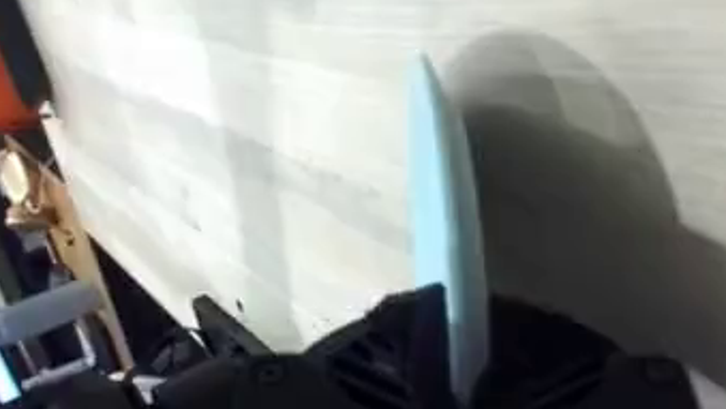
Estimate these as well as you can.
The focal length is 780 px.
camera-to-point (592,24) distance = 18 cm
point (292,200) depth value = 38 cm
point (592,82)/point (165,26) closer to camera = Point (592,82)
point (519,48)-point (300,24) closer to camera = Point (519,48)
